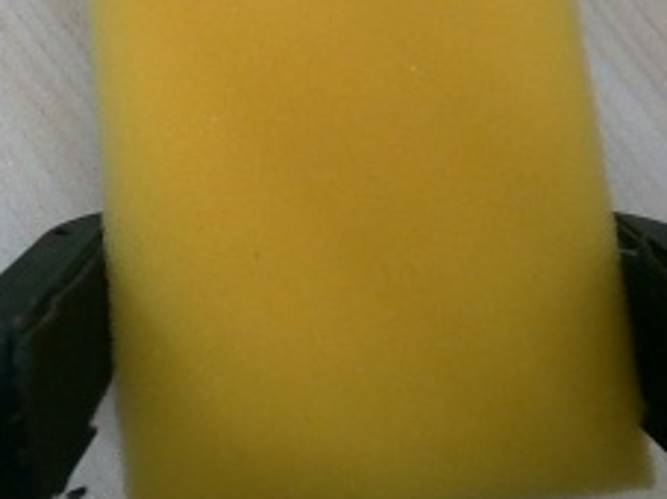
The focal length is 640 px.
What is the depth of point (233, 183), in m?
0.08
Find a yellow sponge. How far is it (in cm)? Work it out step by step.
Position in the image: (377, 374)
Opposite edges: (106, 206), (597, 155)
Size in the image = sqrt((597 - 106)^2 + (206 - 155)^2) = 494 px
Physical size ≈ 6.6 cm
Distance = focal length * physical size / size in the image = 640 * 6.6 / 494 = 8.6 cm
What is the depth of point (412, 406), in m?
0.08
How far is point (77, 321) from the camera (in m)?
0.08
